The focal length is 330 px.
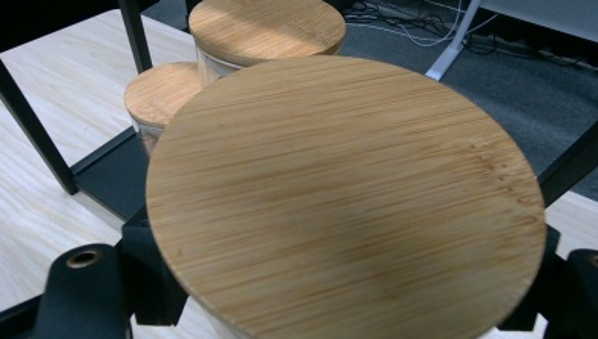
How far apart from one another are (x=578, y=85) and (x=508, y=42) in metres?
0.420

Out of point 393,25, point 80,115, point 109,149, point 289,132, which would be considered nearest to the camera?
point 289,132

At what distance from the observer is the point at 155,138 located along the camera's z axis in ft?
0.661

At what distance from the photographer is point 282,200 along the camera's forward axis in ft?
0.214

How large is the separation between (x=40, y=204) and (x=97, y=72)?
189 millimetres

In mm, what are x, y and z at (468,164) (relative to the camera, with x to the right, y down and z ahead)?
(37, -1, 74)

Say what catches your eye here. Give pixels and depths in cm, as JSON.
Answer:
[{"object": "round bamboo lid", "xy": [348, 195], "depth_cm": 6.7}]

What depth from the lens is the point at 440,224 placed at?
64 mm

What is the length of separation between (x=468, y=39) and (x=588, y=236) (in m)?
1.863

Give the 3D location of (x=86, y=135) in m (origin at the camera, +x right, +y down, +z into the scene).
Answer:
(-0.208, -0.033, 0.318)

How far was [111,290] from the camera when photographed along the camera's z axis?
0.062 metres

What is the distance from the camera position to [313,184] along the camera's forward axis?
0.222 feet

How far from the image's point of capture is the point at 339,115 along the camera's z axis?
0.264ft

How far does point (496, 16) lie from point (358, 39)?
2.487 ft

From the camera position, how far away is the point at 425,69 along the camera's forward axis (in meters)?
1.628

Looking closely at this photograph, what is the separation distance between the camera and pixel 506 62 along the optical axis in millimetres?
1752

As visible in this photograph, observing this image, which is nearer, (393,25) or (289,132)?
(289,132)

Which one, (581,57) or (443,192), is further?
(581,57)
